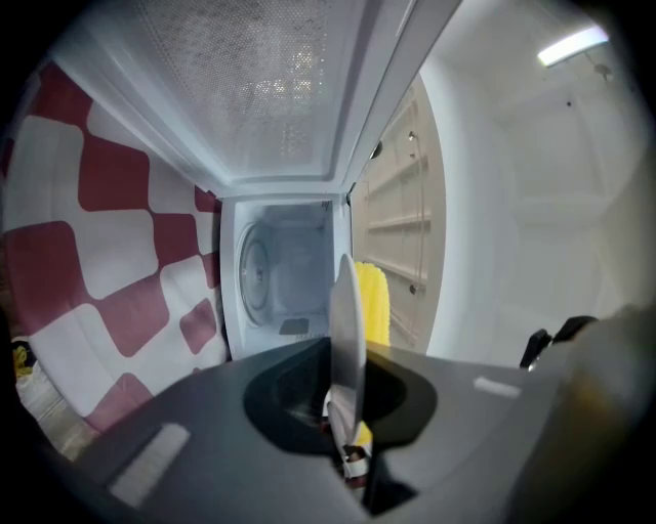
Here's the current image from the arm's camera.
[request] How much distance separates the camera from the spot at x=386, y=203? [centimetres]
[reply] 397.9cm
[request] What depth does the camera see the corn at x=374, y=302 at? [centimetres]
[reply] 12.3cm
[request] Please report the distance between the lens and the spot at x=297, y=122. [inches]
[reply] 4.6in
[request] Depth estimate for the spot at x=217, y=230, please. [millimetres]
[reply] 259mm
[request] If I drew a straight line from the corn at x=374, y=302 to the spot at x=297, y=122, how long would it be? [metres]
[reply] 0.183m
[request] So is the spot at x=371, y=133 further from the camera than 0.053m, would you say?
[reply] Yes
